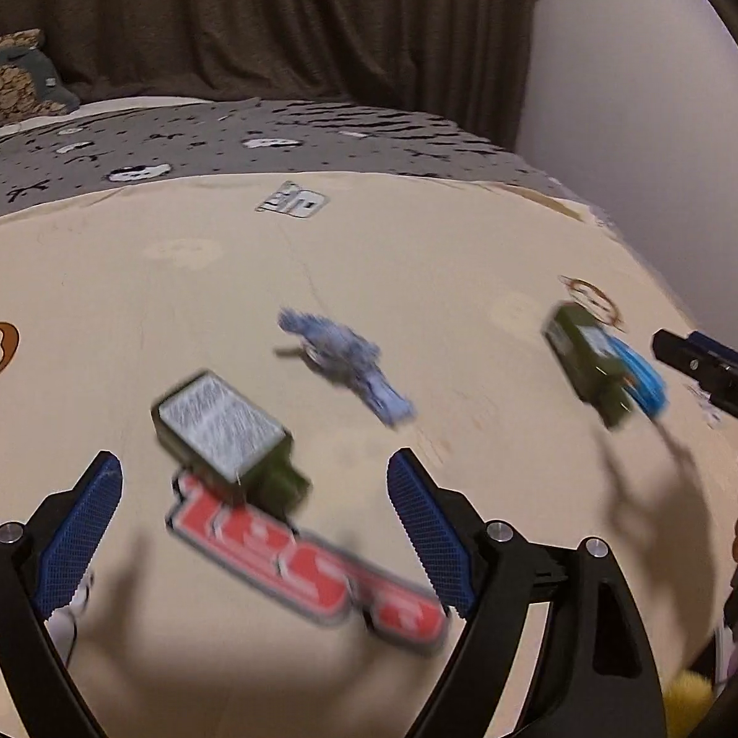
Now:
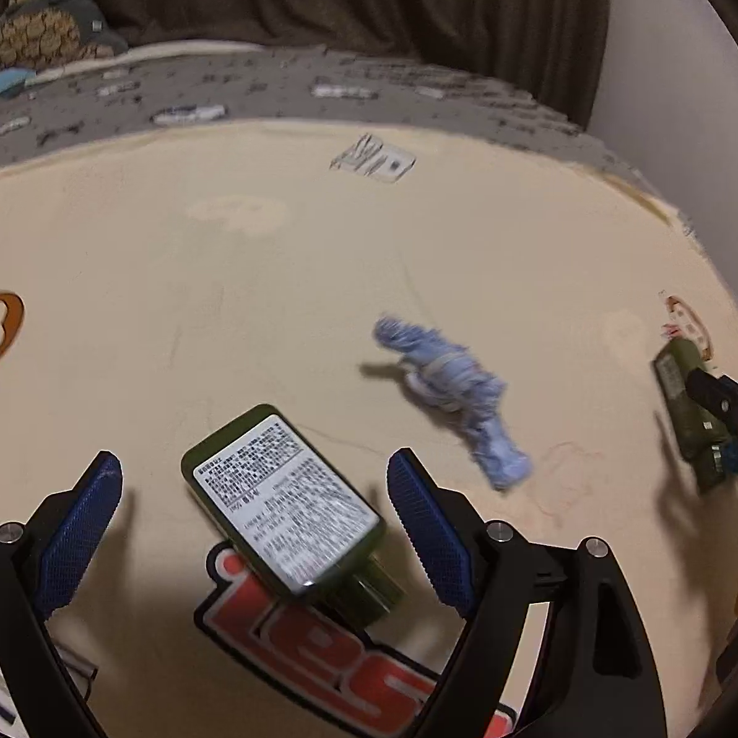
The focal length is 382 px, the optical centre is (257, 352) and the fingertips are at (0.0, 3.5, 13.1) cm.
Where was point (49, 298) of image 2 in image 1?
[37, 324]
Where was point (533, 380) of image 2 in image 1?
[422, 349]
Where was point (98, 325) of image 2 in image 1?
[80, 341]
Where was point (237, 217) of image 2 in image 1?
[183, 255]
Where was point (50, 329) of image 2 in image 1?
[41, 346]
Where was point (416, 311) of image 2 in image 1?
[319, 310]
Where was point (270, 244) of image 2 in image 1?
[208, 274]
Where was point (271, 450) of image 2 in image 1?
[209, 394]
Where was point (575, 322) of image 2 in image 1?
[463, 306]
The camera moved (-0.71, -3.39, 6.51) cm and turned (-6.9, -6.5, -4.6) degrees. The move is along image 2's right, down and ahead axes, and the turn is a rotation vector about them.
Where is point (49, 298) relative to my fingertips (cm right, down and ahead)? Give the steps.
Match in image 1: (37, 324)
Lens distortion: too large to triangulate
Depth ≈ 21.1 cm
Right of the camera ≈ -12.9 cm
Down from the camera ≈ -3.4 cm
Offset = (right, down, depth) - fingertips = (-12.9, -3.4, 21.1) - (0.0, 3.5, 13.1) = (-12.9, -6.9, 8.0) cm
Would the fingertips close on that exact spot? no
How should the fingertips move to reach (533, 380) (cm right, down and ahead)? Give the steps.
Match in image 1: (422, 349)
Lens distortion: too large to triangulate
Depth ≈ 15.9 cm
Right of the camera ≈ 14.3 cm
Down from the camera ≈ 1.4 cm
Offset = (right, down, depth) - fingertips = (14.3, 1.4, 15.9) - (0.0, 3.5, 13.1) = (14.3, -2.1, 2.8) cm
Would the fingertips close on that exact spot? no
